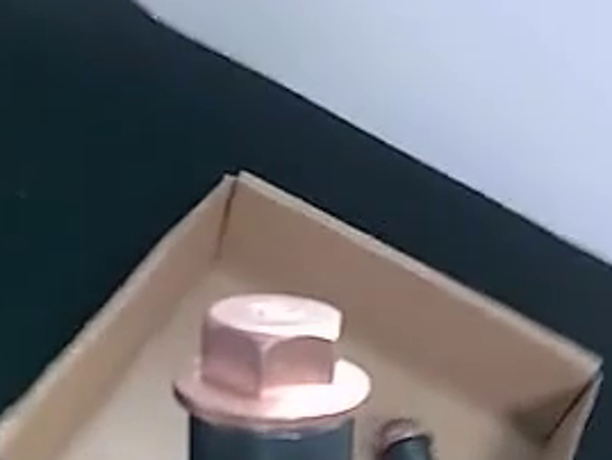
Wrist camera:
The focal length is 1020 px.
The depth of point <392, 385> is 39.8 cm.
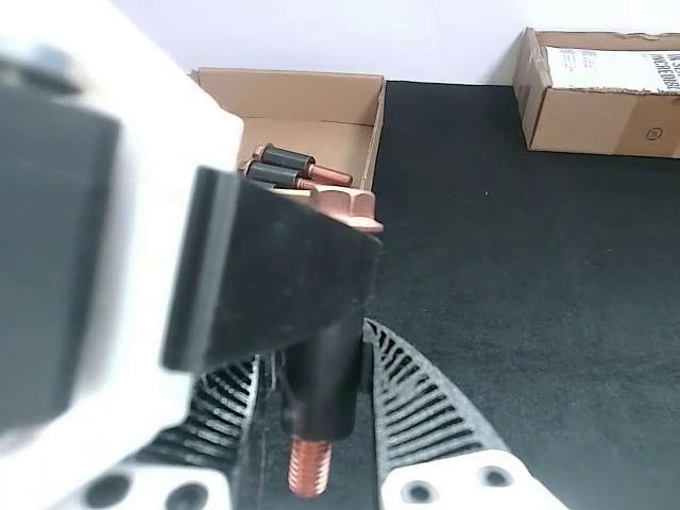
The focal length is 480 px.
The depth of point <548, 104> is 36.5 cm.
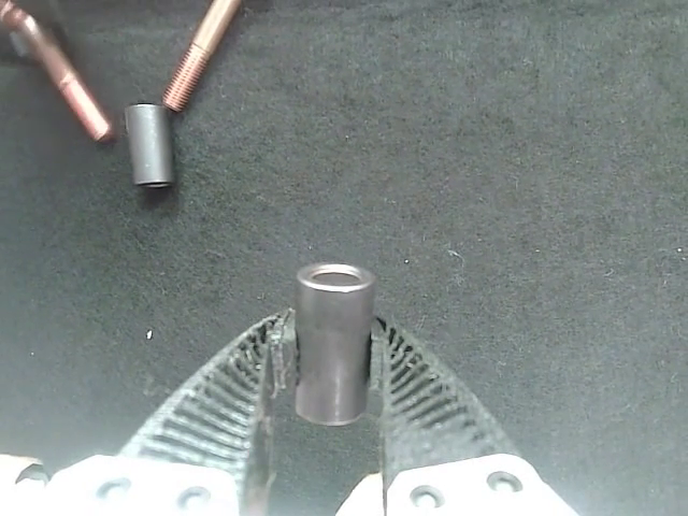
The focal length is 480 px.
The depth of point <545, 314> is 20.7 cm.
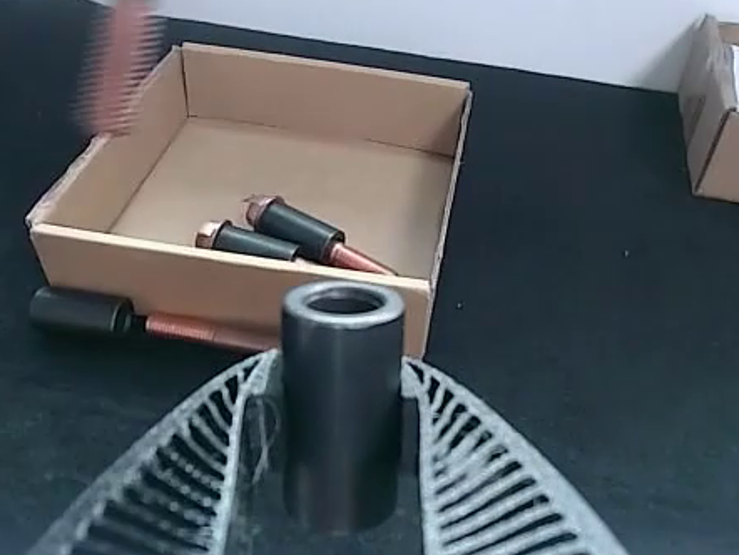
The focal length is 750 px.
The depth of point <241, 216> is 36.4 cm.
